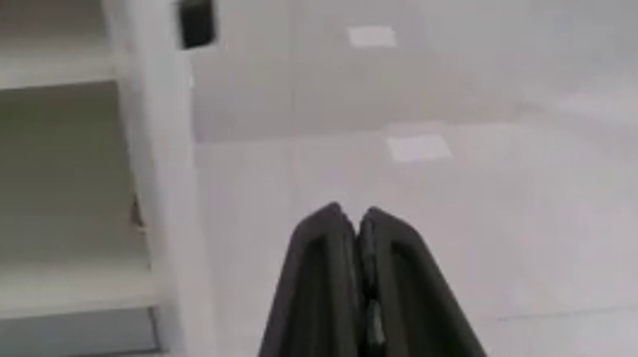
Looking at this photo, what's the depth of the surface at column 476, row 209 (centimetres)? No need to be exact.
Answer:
121 centimetres
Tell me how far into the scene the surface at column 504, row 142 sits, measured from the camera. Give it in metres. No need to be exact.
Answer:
1.36 metres
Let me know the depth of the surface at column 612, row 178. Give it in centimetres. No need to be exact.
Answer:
128 centimetres
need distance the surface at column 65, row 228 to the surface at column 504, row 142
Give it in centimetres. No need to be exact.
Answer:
75 centimetres
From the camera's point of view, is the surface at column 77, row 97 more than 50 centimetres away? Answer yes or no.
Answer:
Yes
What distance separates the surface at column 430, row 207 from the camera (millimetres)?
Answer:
1219 millimetres
